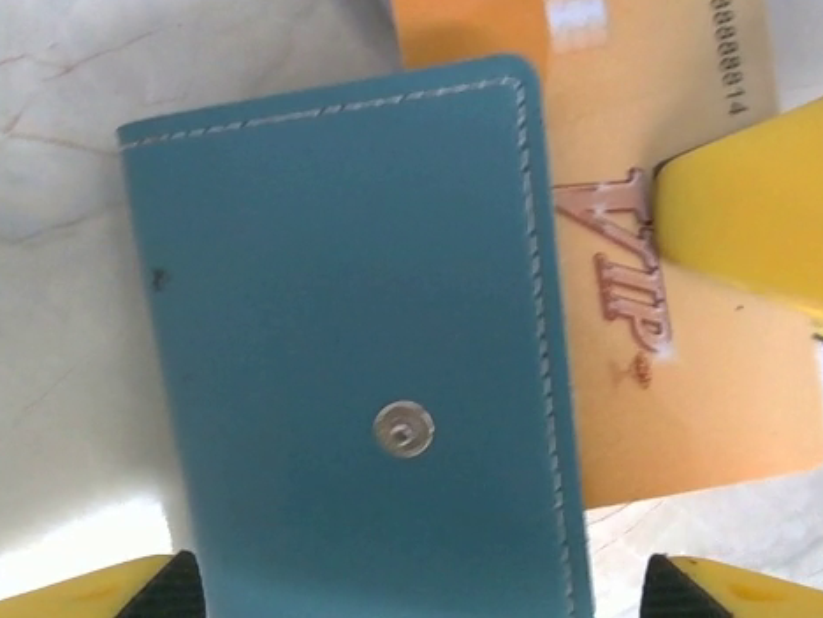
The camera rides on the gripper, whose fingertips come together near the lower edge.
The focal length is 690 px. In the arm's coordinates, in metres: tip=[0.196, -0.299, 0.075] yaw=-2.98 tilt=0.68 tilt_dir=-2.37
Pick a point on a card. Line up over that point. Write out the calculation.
Card: pixel (639, 81)
Where the gripper would land: (413, 586)
Gap right in the picture ~ 0.036 m
Gap up in the picture ~ 0.070 m
Picture right, in the arm's axes = (cos(yaw), sin(yaw)) = (cos(-2.98), sin(-2.98)) = (-0.987, -0.161)
Picture up, in the arm's axes = (-sin(yaw), cos(yaw)) = (0.161, -0.987)
Move = gap right * picture right + gap up * picture up = 0.036 * (-0.987, -0.161) + 0.070 * (0.161, -0.987) = (-0.024, -0.075) m
New position = tip + move = (0.196, -0.299) + (-0.024, -0.075) = (0.172, -0.374) m
Distance to move = sqrt((-0.024)**2 + (-0.075)**2) = 0.079 m
Lined up to begin with (within 0.02 m)? 0.079 >= 0.02, so no
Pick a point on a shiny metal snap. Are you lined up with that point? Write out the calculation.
Shiny metal snap: pixel (401, 430)
Where the gripper would land: (413, 586)
Gap right in the picture ~ -0.001 m
Gap up in the picture ~ 0.021 m
Picture right, in the arm's axes = (cos(yaw), sin(yaw)) = (cos(-2.98), sin(-2.98)) = (-0.987, -0.161)
Picture up, in the arm's axes = (-sin(yaw), cos(yaw)) = (0.161, -0.987)
Move = gap right * picture right + gap up * picture up = -0.001 * (-0.987, -0.161) + 0.021 * (0.161, -0.987) = (0.004, -0.021) m
New position = tip + move = (0.196, -0.299) + (0.004, -0.021) = (0.200, -0.320) m
Distance to move = sqrt(0.004**2 + (-0.021)**2) = 0.021 m
Lined up (within 0.02 m)? 0.021 >= 0.02, so no
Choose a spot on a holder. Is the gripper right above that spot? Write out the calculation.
Holder: pixel (364, 418)
Where the gripper would land: (413, 586)
Gap right in the picture ~ -0.004 m
Gap up in the picture ~ 0.023 m
Picture right, in the arm's axes = (cos(yaw), sin(yaw)) = (cos(-2.98), sin(-2.98)) = (-0.987, -0.161)
Picture up, in the arm's axes = (-sin(yaw), cos(yaw)) = (0.161, -0.987)
Move = gap right * picture right + gap up * picture up = -0.004 * (-0.987, -0.161) + 0.023 * (0.161, -0.987) = (0.008, -0.022) m
New position = tip + move = (0.196, -0.299) + (0.008, -0.022) = (0.204, -0.321) m
Distance to move = sqrt(0.008**2 + (-0.022)**2) = 0.023 m
Lined up (within 0.02 m)? 0.023 >= 0.02, so no
